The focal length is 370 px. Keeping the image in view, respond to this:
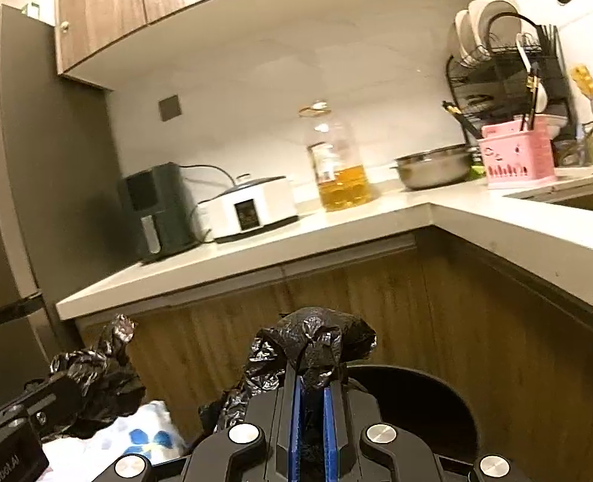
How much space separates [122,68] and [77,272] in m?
0.768

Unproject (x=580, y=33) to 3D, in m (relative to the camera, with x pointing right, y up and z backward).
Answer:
(0.737, 0.581, -0.630)

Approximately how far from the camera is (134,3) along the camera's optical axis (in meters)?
0.910

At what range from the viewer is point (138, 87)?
51.54 inches

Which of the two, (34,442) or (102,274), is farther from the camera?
(102,274)

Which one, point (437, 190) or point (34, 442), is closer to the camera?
point (34, 442)

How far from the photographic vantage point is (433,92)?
1.216 metres

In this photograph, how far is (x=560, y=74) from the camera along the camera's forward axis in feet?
2.540

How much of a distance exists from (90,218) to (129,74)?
1.966 ft

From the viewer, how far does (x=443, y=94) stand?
3.975 feet

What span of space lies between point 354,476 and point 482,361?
681mm

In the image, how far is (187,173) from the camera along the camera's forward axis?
1328mm

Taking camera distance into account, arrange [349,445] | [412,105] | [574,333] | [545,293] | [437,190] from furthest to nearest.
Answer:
[412,105] → [437,190] → [545,293] → [574,333] → [349,445]

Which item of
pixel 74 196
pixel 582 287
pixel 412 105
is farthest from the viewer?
pixel 412 105

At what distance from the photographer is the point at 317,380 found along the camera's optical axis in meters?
0.110

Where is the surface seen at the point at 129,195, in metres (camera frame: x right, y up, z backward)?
(-0.551, 0.159, -1.119)

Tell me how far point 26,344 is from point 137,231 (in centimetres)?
50.7

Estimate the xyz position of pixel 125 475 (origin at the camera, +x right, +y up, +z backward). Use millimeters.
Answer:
(-38, -49, -60)

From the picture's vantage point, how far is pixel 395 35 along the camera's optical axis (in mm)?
1192

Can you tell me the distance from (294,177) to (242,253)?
58.7 cm

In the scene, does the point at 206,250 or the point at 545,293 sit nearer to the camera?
the point at 545,293

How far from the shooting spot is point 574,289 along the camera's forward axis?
236 mm

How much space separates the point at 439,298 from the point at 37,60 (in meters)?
1.398
